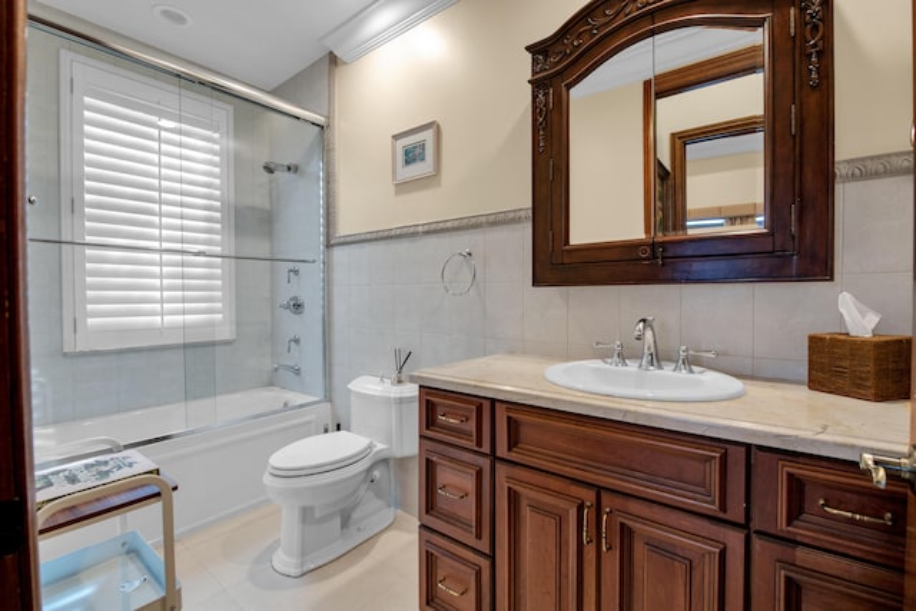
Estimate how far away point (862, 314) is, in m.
1.085
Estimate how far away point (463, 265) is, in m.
1.995
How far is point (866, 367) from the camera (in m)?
1.010
